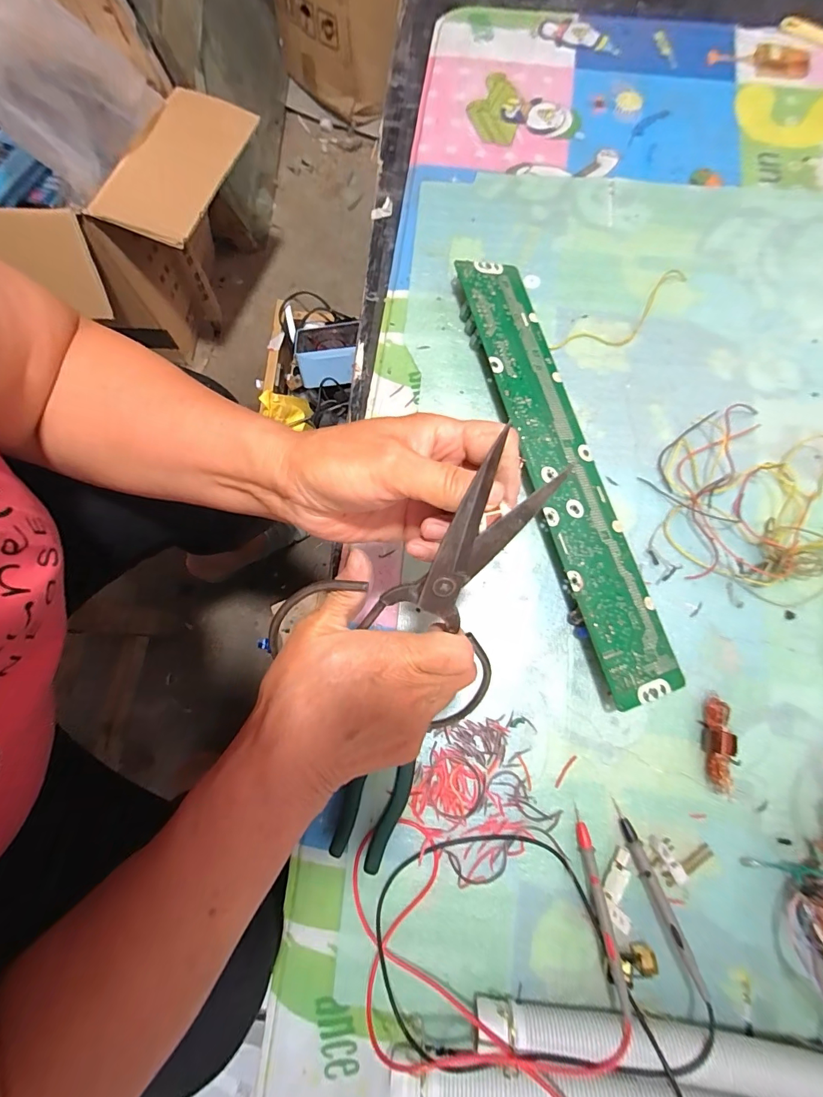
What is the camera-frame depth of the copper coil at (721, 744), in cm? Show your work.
Edges: (719, 697), (719, 792)
True size parallel to the image plane ~ 8.8 cm
Size in pixels = 792 - 697 = 95 px
Focal length ~ 430 px
Distance from the camera = focal length * true size / size in pixels = 430 * 8.8 / 95 = 39.8 cm
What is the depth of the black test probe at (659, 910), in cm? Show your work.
Edges: (617, 811), (709, 1010)
True size parallel to the image plane ~ 18.7 cm
Size in pixels = sqrt((709 - 617)**2 + (1010 - 811)**2) = 219 px
Distance from the camera = focal length * true size / size in pixels = 430 * 18.7 / 219 = 36.7 cm
